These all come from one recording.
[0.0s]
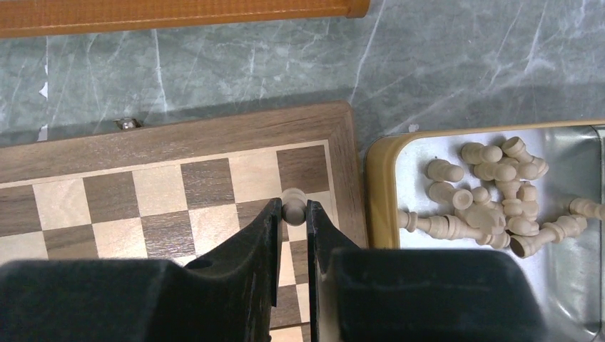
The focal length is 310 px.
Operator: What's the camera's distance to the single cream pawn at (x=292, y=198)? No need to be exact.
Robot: Somewhere near 16 centimeters.
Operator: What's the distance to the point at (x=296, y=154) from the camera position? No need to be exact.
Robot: It's 20 centimeters away.
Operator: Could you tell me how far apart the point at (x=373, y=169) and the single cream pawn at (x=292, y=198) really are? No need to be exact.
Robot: 7 centimeters
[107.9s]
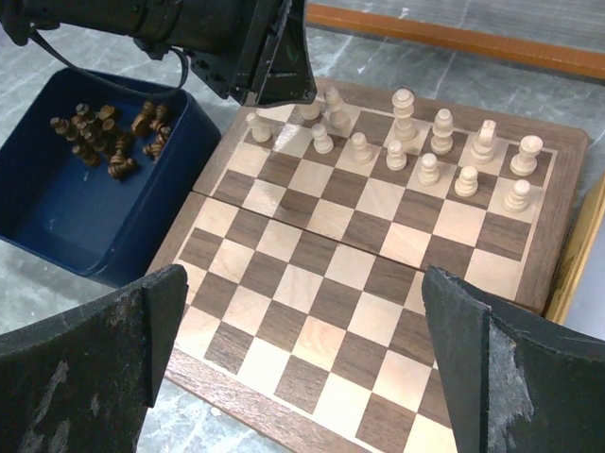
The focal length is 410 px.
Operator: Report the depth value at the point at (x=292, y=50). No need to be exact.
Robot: Maybe 28 centimeters.
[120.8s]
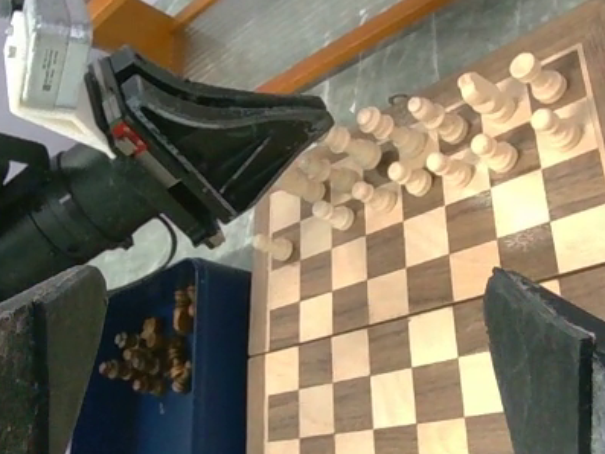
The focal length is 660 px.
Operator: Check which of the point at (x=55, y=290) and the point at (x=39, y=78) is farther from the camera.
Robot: Farther: the point at (x=39, y=78)
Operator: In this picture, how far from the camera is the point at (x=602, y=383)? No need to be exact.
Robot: Depth: 9 centimeters.
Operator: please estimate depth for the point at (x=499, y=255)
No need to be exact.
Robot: It's about 34 centimeters away.
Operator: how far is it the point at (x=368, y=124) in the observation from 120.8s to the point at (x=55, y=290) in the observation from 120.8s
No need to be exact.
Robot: Approximately 27 centimeters.
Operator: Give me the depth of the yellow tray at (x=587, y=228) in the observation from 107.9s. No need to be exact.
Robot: Around 25 centimeters.
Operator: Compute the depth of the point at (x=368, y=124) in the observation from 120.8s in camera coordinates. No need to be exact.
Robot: Estimated at 38 centimeters.
